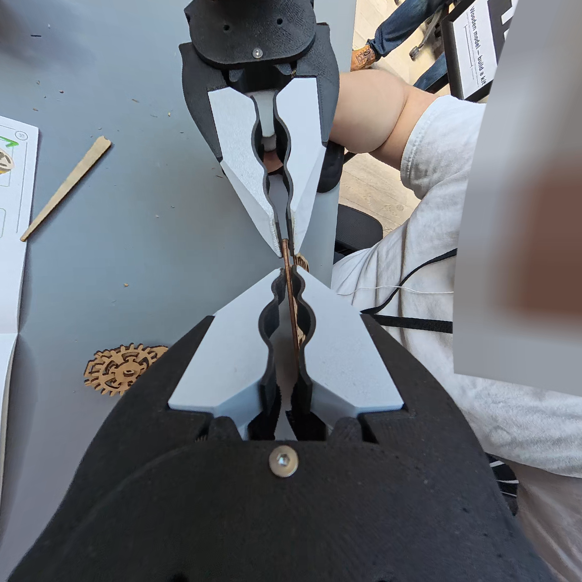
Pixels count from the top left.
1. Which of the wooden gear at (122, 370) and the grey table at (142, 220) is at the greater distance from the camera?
the grey table
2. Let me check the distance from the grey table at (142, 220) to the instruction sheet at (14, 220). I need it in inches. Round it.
3 in or so.
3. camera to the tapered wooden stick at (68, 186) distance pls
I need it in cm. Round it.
I'd estimate 19 cm.
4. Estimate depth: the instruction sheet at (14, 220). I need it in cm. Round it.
It's about 17 cm away.
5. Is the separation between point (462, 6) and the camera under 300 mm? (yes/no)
no
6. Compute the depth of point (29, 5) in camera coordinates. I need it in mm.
Somewhere near 186 mm.
